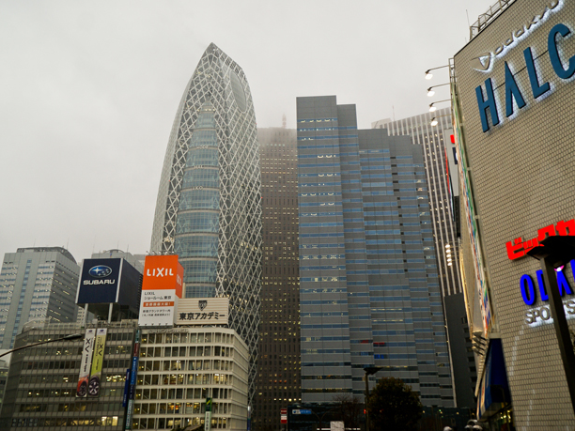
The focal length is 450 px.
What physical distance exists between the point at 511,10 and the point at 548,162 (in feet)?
43.3

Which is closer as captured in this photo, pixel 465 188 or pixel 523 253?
pixel 523 253

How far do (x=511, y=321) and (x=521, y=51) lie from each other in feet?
65.4

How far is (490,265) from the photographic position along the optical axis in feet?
110

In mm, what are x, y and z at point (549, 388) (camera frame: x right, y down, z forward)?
(16406, 10824, 28070)

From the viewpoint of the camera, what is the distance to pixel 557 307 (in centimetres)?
1183

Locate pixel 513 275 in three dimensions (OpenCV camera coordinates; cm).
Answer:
(1605, 427, 3182)

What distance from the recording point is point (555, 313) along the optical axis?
38.8 ft

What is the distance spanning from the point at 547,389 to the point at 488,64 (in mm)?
24585

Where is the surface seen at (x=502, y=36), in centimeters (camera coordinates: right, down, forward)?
(1702, -1420, 3552)

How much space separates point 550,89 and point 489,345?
1911 centimetres

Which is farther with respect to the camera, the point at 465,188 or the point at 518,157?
the point at 465,188

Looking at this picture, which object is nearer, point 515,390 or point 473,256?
point 515,390

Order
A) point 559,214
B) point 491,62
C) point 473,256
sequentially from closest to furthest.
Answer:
point 559,214
point 491,62
point 473,256

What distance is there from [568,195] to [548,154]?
3551 millimetres

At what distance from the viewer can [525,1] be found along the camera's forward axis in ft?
112

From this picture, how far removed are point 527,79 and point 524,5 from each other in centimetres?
609

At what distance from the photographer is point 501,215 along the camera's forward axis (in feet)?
110

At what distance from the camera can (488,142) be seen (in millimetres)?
35901

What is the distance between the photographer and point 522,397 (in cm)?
2942

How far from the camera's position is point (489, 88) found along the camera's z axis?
118ft

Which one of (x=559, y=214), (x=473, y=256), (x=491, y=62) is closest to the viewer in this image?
(x=559, y=214)

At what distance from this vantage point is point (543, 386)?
93.0 ft
